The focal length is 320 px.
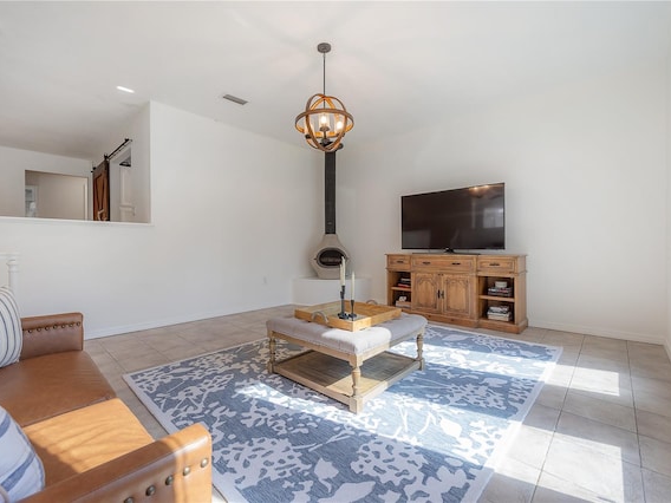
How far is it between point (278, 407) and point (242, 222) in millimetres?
3441

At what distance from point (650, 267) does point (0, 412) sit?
4.60m

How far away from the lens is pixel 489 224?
3.93 metres

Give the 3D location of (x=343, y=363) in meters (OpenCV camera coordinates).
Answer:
(0.06, 0.91, 2.61)

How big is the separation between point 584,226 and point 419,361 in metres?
2.58

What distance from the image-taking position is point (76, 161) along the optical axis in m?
6.39

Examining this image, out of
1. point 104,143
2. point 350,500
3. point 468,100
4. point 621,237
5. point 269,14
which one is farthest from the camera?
point 104,143

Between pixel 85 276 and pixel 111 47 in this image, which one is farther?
pixel 85 276

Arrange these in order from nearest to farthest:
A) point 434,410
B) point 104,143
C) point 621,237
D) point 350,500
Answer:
point 350,500, point 434,410, point 621,237, point 104,143

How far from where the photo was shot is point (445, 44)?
2797 mm

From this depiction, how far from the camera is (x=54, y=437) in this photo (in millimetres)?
1055

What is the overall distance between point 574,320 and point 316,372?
311 centimetres

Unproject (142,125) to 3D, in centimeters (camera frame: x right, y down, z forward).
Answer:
(-251, -164, 416)

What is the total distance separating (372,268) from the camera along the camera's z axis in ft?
18.0

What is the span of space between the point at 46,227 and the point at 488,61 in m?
4.77

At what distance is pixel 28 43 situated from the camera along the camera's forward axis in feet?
9.16

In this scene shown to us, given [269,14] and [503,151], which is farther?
[503,151]

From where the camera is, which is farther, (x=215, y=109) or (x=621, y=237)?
(x=215, y=109)

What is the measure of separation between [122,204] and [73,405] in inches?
185

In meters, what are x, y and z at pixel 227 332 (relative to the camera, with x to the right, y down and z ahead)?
(-1.26, 0.94, 3.73)

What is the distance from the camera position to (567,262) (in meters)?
3.65

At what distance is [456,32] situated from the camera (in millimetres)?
2649

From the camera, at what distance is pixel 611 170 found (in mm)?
3362
